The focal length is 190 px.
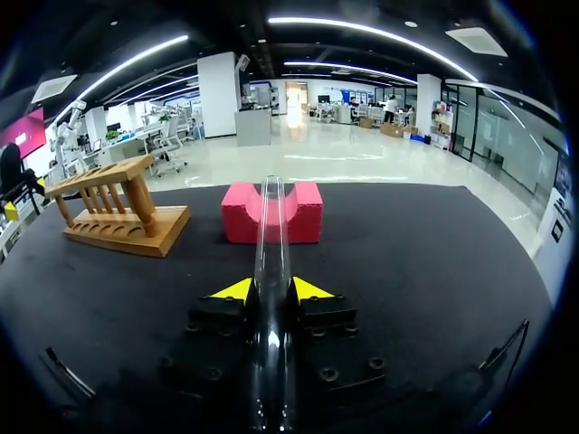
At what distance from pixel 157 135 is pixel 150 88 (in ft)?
11.82

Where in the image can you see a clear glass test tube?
(270, 245)

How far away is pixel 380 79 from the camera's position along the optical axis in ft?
15.24

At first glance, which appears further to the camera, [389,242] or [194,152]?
[194,152]

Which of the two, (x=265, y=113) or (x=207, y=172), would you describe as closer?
(x=207, y=172)

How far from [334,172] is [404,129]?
156.31 inches

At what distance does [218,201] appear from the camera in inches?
8.97

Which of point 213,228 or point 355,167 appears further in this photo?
point 355,167

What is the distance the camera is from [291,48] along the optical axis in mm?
3627

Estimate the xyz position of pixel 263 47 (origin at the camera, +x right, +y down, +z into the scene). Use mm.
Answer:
(-342, -3993, 3398)

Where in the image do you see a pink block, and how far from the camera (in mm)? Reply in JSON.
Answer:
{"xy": [237, 216], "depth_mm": 147}

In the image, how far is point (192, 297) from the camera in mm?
114

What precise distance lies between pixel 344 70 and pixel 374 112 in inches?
66.40

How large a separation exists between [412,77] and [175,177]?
7053 millimetres

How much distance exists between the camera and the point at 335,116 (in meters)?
5.28

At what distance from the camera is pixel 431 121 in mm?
3795

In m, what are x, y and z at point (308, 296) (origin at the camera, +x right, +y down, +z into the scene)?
(0.015, 0.041, 0.085)

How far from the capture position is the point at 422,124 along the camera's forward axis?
4113mm

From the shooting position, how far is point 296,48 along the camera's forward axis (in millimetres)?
3633
